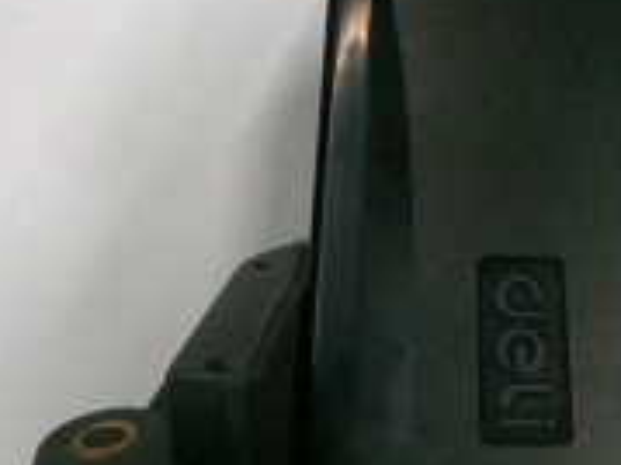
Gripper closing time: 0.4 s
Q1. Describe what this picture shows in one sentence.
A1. A close-up of a large dark object with a raised brand label, next to a dark mechanical part, against a pale background.

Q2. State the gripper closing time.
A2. 0.4 s

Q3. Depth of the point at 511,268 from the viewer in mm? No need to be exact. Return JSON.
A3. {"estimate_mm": 77}

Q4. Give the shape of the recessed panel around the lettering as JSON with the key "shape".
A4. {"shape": "rectangle"}

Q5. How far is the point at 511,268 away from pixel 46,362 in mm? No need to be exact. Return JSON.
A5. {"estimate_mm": 86}

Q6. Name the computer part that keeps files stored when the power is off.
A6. the storage drive

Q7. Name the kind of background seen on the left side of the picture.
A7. a plain whitish surface

